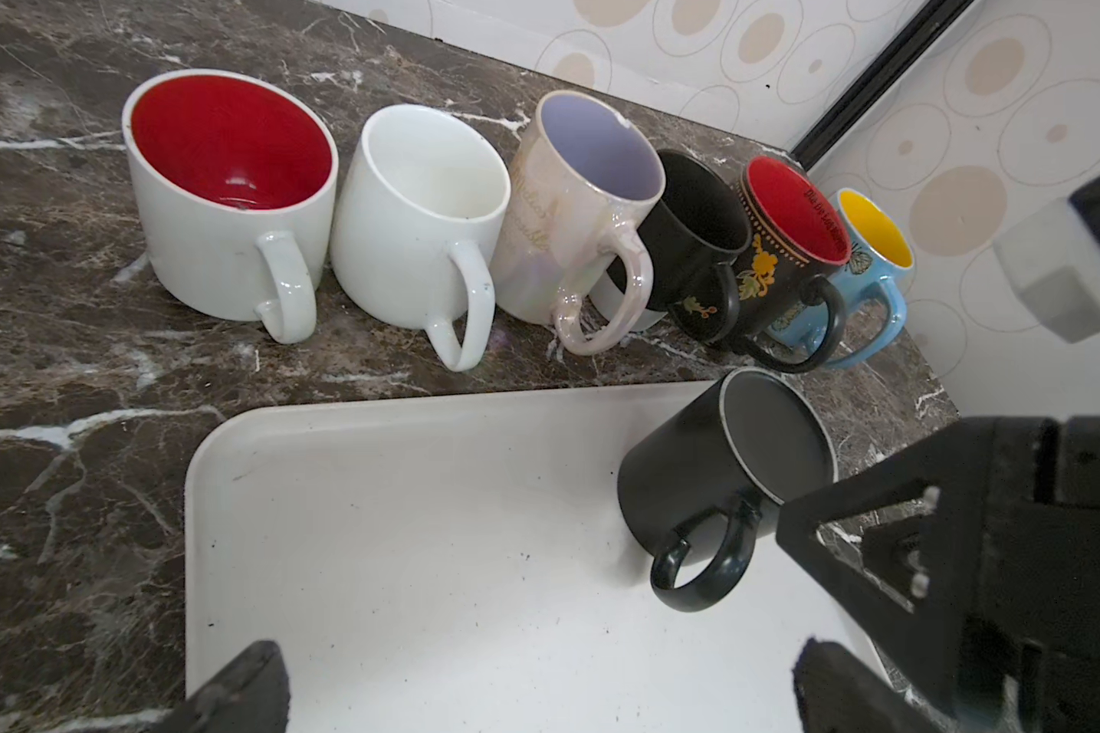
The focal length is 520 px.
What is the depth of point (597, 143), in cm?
33.3
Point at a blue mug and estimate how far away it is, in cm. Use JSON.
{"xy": [865, 280], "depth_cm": 42.4}
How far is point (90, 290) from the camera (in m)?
0.251
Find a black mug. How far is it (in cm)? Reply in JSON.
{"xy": [743, 452], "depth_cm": 25.1}
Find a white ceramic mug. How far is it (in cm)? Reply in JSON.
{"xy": [231, 149], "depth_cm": 27.0}
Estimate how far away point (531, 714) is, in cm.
24.4
